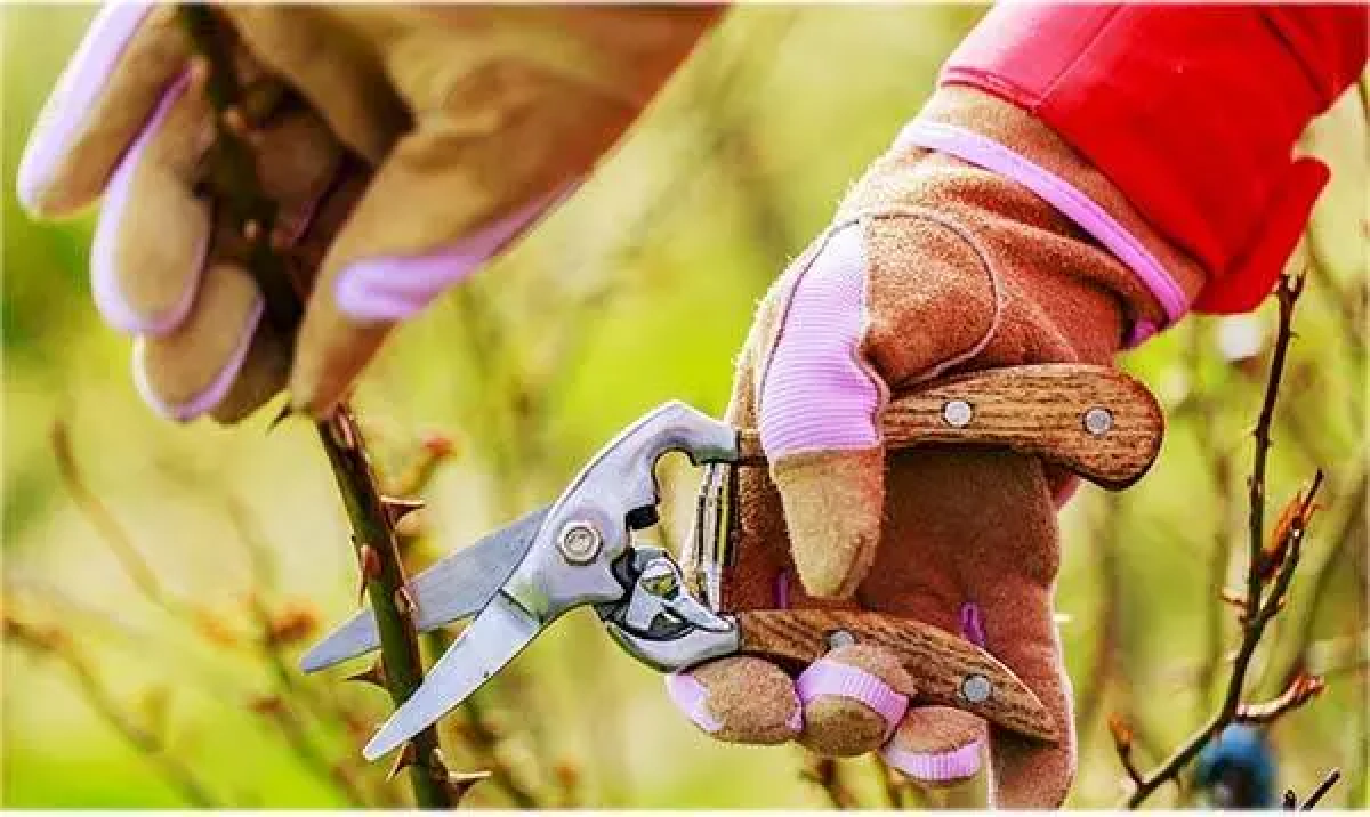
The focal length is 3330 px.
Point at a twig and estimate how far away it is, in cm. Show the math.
Pixel: (329, 430)
Opposite edges: (192, 5), (446, 806)
Apparent span = √((446 − 192)² + (806 − 5)²) = 840 px
Physical span ≈ 17.6 cm
Distance from the camera = focal length × physical span / apparent span = 3330 × 17.6 / 840 = 69.8 cm
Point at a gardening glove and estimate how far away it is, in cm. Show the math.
Pixel: (928, 505)
Opposite edges: (845, 751), (1003, 108)
Apparent span = √((1003 − 845)² + (751 − 108)²) = 662 px
Physical span ≈ 14.6 cm
Distance from the camera = focal length × physical span / apparent span = 3330 × 14.6 / 662 = 73.4 cm
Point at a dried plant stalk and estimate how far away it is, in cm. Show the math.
Pixel: (1256, 569)
Opposite edges: (1142, 802), (1302, 277)
Apparent span = √((1302 − 1142)² + (802 − 277)²) = 549 px
Physical span ≈ 13.6 cm
Distance from the camera = focal length × physical span / apparent span = 3330 × 13.6 / 549 = 82.5 cm
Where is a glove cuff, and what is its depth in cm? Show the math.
Pixel: (1067, 195)
Opposite edges: (935, 94), (1193, 302)
Apparent span = √((1193 − 935)² + (302 − 94)²) = 331 px
Physical span ≈ 7.5 cm
Distance from the camera = focal length × physical span / apparent span = 3330 × 7.5 / 331 = 75.5 cm
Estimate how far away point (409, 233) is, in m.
0.645
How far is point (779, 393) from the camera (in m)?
0.704
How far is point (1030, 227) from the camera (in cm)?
74.1
